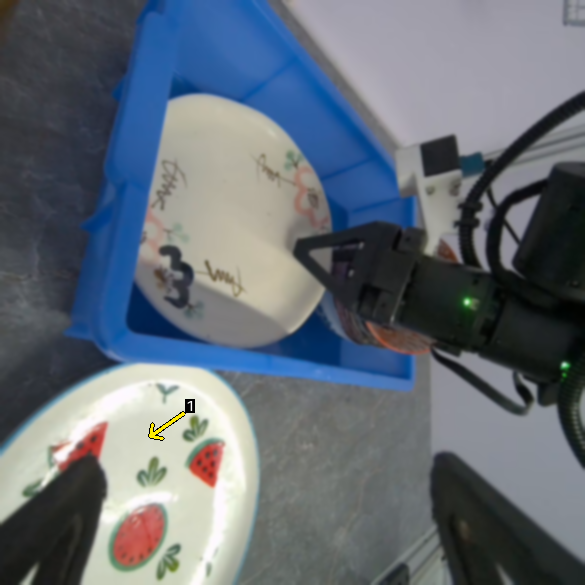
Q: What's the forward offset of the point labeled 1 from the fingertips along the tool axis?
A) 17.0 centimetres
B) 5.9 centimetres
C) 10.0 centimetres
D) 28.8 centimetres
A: C
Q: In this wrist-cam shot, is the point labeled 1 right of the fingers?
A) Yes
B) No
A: B
